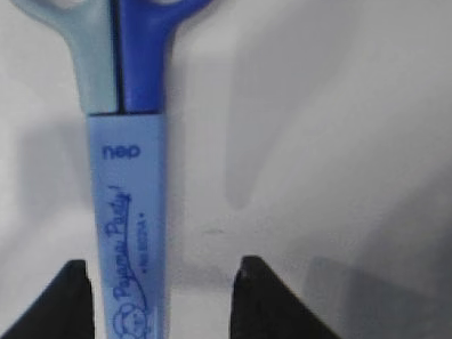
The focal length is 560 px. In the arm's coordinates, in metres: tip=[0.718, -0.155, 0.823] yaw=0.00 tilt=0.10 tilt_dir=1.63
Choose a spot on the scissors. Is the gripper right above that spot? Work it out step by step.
Scissors: at (115, 32)
Where the gripper would land: (159, 238)
Offset right in the image ≈ -0.010 m
Offset up in the image ≈ 0.049 m
Image right, in the arm's axes = (cos(yaw), sin(yaw)) = (cos(0.00), sin(0.00)) = (1.000, 0.000)
Image up, in the arm's axes = (-sin(yaw), cos(yaw)) = (0.000, 1.000)
Move = offset right · image right + offset up · image up = -0.010 · (1.000, 0.000) + 0.049 · (0.000, 1.000) = (-0.010, 0.049) m
New position = tip + move = (0.718, -0.155) + (-0.010, 0.049) = (0.708, -0.106) m
Distance to move = √((-0.010)² + 0.049²) = 0.050 m
Lined up (within 0.02 m)? 0.050 ≥ 0.02, so no
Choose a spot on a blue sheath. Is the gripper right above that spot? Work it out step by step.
Blue sheath: at (126, 143)
Where the gripper would land: (159, 238)
Offset right in the image ≈ -0.008 m
Offset up in the image ≈ 0.024 m
Image right, in the arm's axes = (cos(yaw), sin(yaw)) = (cos(0.00), sin(0.00)) = (1.000, 0.000)
Image up, in the arm's axes = (-sin(yaw), cos(yaw)) = (0.000, 1.000)
Move = offset right · image right + offset up · image up = -0.008 · (1.000, 0.000) + 0.024 · (0.000, 1.000) = (-0.008, 0.024) m
New position = tip + move = (0.718, -0.155) + (-0.008, 0.024) = (0.710, -0.131) m
Distance to move = √((-0.008)² + 0.024²) = 0.025 m
Lined up (within 0.02 m)? 0.025 ≥ 0.02, so no
